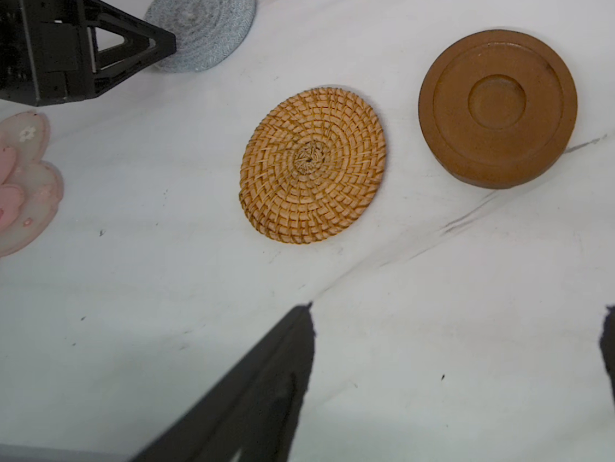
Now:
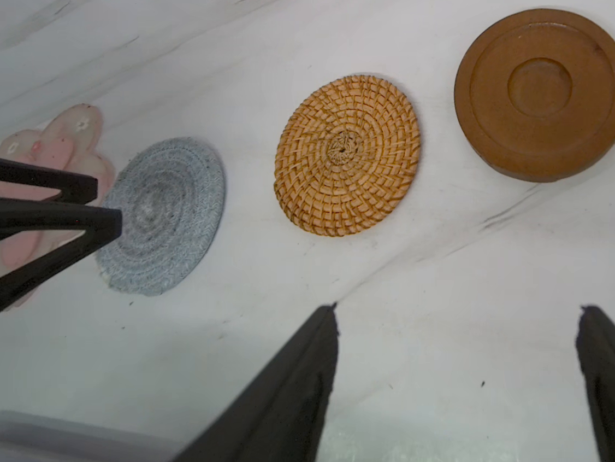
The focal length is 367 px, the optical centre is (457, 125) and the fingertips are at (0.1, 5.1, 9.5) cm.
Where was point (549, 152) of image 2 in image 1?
[504, 161]
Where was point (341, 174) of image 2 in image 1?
[308, 183]
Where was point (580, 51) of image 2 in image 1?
[533, 69]
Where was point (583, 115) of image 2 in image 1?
[535, 127]
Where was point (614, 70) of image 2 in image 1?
[562, 87]
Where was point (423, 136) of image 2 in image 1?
[388, 147]
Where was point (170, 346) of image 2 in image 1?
[126, 359]
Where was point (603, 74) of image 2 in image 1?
[553, 91]
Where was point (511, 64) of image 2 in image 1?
[471, 79]
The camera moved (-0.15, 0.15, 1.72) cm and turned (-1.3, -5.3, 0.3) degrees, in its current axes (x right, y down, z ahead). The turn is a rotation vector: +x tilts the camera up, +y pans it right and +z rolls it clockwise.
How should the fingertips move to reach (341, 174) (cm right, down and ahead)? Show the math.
Match in image 1: (308, 183)
Lens distortion: small
Corrected for the turn = (308, 183) rotated by (1.3, 5.3, -0.3) degrees = (347, 173)
Shift in x = 347 - 341 = 6 px, too small to triangulate
Depth ≈ 24.5 cm
Right of the camera ≈ -7.7 cm
Down from the camera ≈ 3.1 cm
From the fingertips = (right, down, depth) - fingertips = (-7.7, 3.1, 24.5) - (0.1, 5.1, 9.5) = (-7.8, -2.0, 15.0) cm
If I closed now, would that point be between the fingertips? no
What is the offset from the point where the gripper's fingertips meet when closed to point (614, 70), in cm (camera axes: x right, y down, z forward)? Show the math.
Match in image 1: (562, 87)
Lens distortion: small
Corrected for the turn = (562, 87) rotated by (1.3, 5.3, -0.3) degrees = (600, 77)
Shift in x = 600 - 614 = -14 px
Pixels from centre = 600 - 457 = 143 px
Depth = (focal length × move right - pixels from centre × move ahead) / shift = (367 × (-0.15) - 143 × 1.72) / (-14) = (-55.05 - 245.96) / (-14) = -301.01 / (-14) = 21.5 cm
Right of the camera ≈ 9.2 cm
Down from the camera ≈ -3.0 cm
From the fingertips = (right, down, depth) - fingertips = (9.2, -3.0, 21.5) - (0.1, 5.1, 9.5) = (9.1, -8.1, 12.0) cm
If I closed now, would that point be between the fingertips? no
